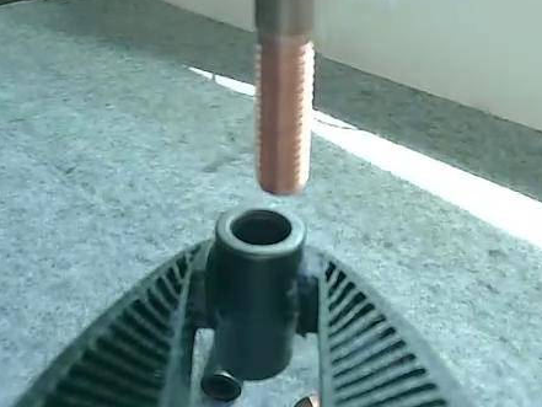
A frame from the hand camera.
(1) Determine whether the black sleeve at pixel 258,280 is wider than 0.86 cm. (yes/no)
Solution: Yes
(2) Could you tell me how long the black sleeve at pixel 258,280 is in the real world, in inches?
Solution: The true length of the black sleeve at pixel 258,280, not its pixel size, is 1.5 in.
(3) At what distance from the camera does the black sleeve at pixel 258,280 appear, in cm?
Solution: Looking through the camera, the black sleeve at pixel 258,280 is about 10.9 cm away.
